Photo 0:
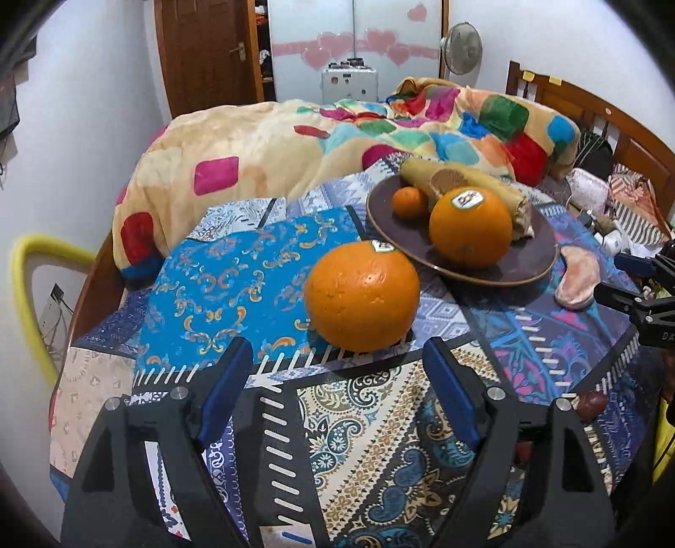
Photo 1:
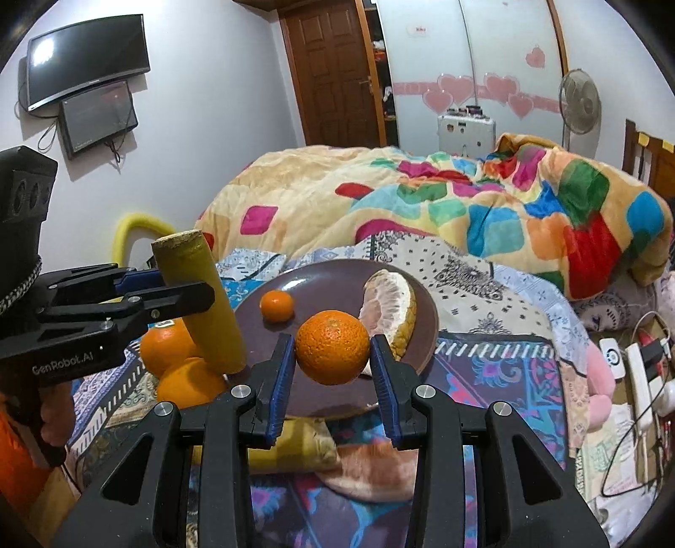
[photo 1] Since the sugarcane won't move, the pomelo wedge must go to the left in the image to meet it.
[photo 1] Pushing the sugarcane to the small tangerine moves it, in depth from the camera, farther
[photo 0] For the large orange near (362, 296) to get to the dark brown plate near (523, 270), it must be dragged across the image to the right.
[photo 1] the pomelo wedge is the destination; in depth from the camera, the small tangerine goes closer
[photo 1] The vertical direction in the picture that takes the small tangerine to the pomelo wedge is down.
